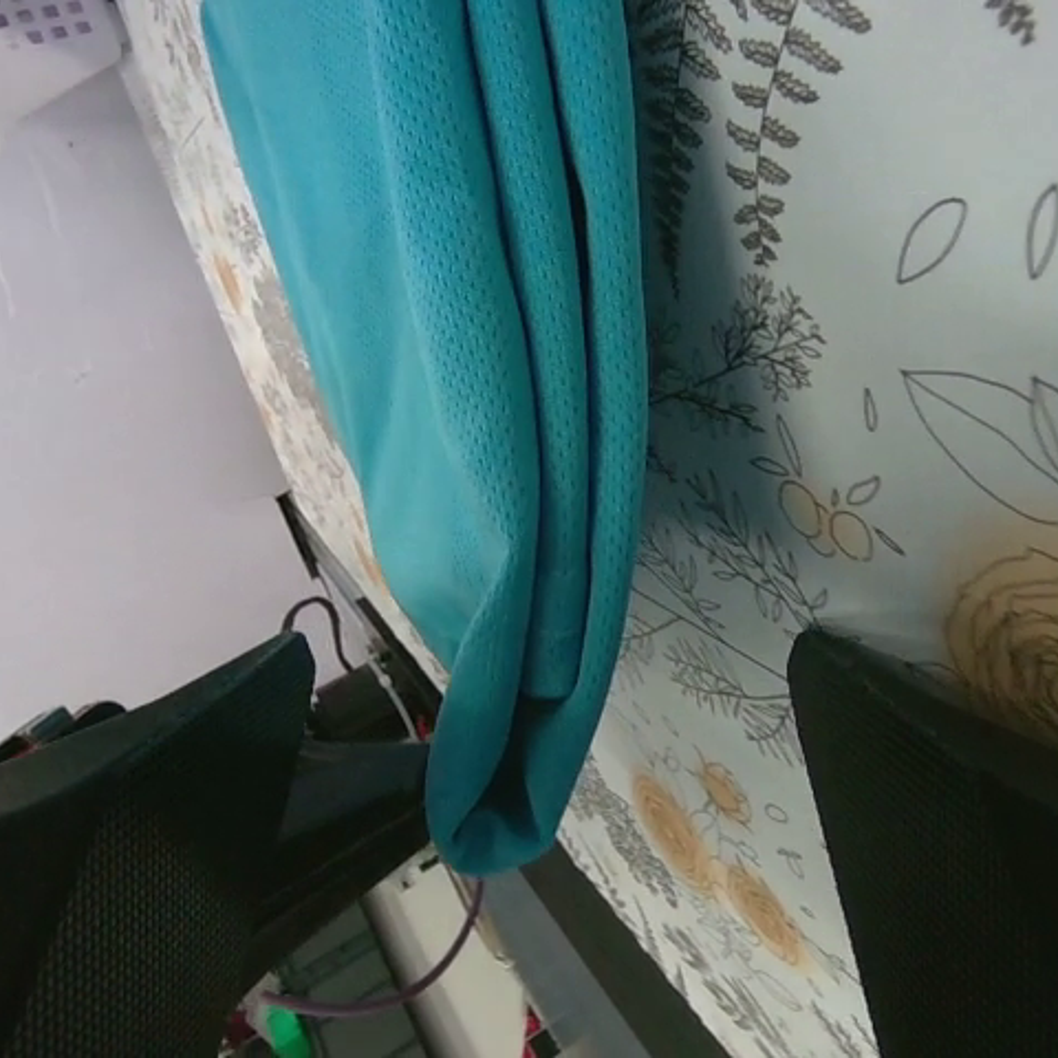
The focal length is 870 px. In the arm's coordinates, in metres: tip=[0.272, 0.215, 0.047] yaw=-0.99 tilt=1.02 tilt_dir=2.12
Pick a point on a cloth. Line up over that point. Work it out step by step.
Cloth: at (437, 148)
Going straight down, the gripper lands at: (723, 562)
Offset right in the image ≈ -0.025 m
Offset up in the image ≈ 0.077 m
Image right, in the arm's axes = (cos(yaw), sin(yaw)) = (cos(-0.99), sin(-0.99)) = (0.549, -0.836)
Image up, in the arm's axes = (-sin(yaw), cos(yaw)) = (0.836, 0.549)
Move = offset right · image right + offset up · image up = -0.025 · (0.549, -0.836) + 0.077 · (0.836, 0.549) = (0.051, 0.063) m
New position = tip + move = (0.272, 0.215) + (0.051, 0.063) = (0.323, 0.278) m
Length of the move = √(0.051² + 0.063²) = 0.081 m
Lined up before moving (within 0.02 m)? 0.081 ≥ 0.02, so no
